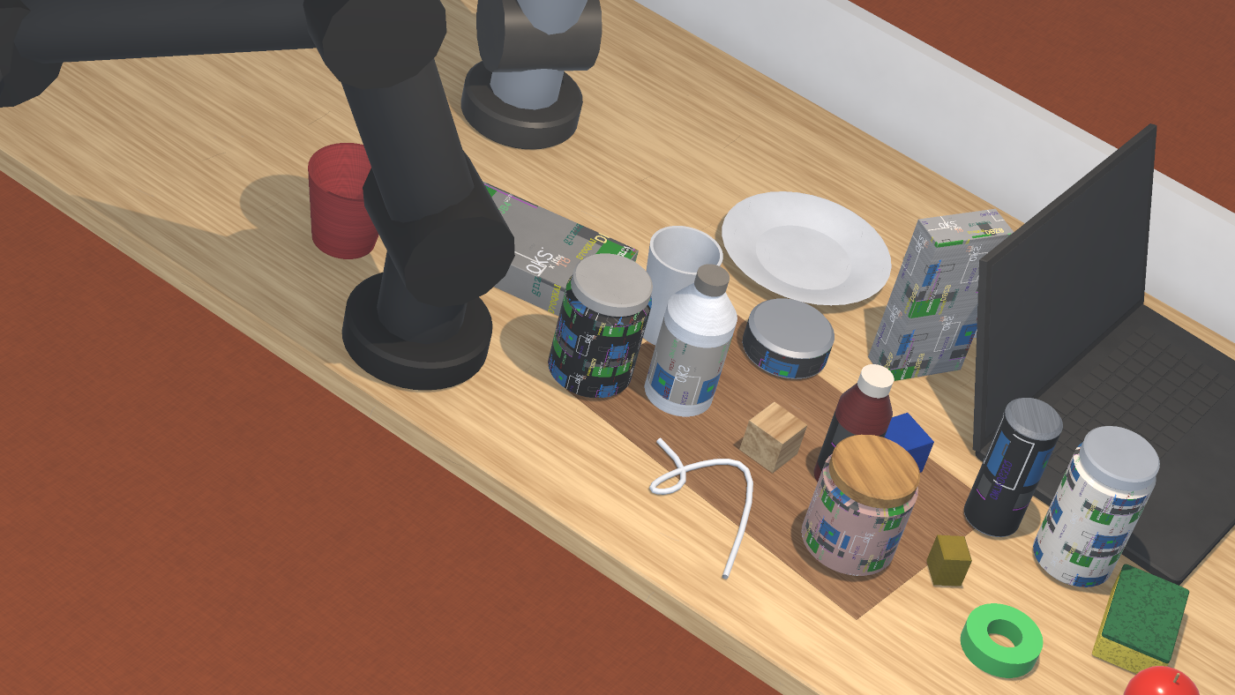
- Can you tell how far the laptop near column 1109, row 357 is from the camera? Reply in plain English.
- The laptop near column 1109, row 357 has a depth from the camera of 2.42 meters.
- what depth is pixel column 523, row 275 at
Reply in plain English.
- The range from the camera to pixel column 523, row 275 is 2.30 meters.
- From the camera, how far is the block near column 773, row 437? Reply in plain English.
- The camera is separated from the block near column 773, row 437 by 2.19 meters.
- Compute the depth of pixel column 1086, row 348 in camera coordinates. Reply in plain English.
- Seen from the camera, pixel column 1086, row 348 lies at a depth of 2.41 meters.
- Taking depth into account, what's the distance between the block near column 773, row 437 and the laptop near column 1109, row 357? Reply in plain English.
- The direct distance between the block near column 773, row 437 and the laptop near column 1109, row 357 works out to 0.43 meters.
- Does the cup near column 340, row 201 sit beyond the 4.5 meters mark from the camera? Write 1 for yes and 0 for no.
- 0
